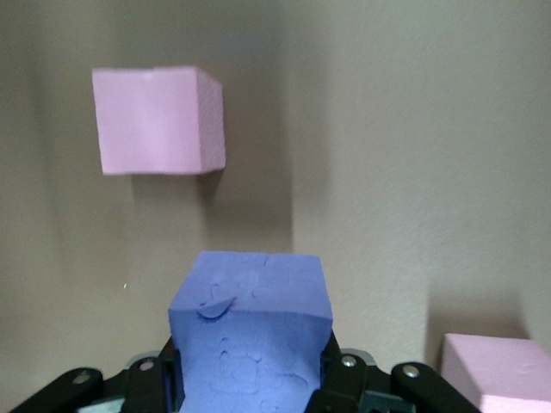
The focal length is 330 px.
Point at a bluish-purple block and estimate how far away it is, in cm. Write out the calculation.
Location: (251, 317)
Edge pixels: (171, 332), (330, 332)
Apparent span = 330 - 171 = 159 px
Real span ≈ 5.9 cm
Distance = focal length * real span / apparent span = 330 * 5.9 / 159 = 12.2 cm
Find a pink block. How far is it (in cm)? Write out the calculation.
Location: (159, 116)
Edge pixels: (98, 123), (222, 119)
Apparent span = sqrt((222 - 98)^2 + (123 - 119)^2) = 124 px
Real span ≈ 7.7 cm
Distance = focal length * real span / apparent span = 330 * 7.7 / 124 = 20.5 cm
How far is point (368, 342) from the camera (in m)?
0.256
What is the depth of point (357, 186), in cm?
23.8
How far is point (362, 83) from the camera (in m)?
0.226
